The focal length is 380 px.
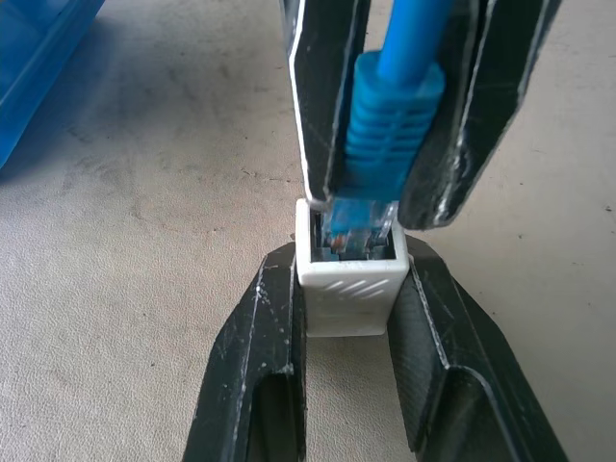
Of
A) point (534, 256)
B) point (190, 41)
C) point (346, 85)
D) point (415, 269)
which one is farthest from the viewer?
point (190, 41)

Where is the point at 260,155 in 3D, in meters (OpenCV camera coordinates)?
(-0.016, -0.025, 0.123)

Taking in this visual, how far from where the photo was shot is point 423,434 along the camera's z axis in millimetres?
72

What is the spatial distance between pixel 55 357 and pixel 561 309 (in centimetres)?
12.7

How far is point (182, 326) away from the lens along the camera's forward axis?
0.092 metres

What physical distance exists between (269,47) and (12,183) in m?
0.103

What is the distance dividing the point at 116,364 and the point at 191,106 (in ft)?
0.289

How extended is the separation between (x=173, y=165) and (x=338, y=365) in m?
0.079

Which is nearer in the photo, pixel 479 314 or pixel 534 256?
pixel 479 314

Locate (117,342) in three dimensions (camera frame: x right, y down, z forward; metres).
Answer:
(-0.046, 0.026, 0.090)

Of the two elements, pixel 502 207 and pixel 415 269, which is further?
pixel 502 207

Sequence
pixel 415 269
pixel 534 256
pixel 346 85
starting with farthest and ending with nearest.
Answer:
1. pixel 534 256
2. pixel 415 269
3. pixel 346 85

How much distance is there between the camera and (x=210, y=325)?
0.300 feet

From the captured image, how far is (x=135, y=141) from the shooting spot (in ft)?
0.406

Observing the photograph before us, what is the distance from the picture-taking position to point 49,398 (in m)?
0.083

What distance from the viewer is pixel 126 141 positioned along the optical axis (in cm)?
12.3

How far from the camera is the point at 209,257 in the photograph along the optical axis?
0.102 m

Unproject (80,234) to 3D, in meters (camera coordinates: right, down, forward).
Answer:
(-0.064, 0.001, 0.105)

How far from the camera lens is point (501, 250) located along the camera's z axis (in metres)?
0.107

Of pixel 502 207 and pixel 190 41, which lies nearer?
pixel 502 207

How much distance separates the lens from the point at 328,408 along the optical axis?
0.267 feet

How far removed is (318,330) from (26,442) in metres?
0.068
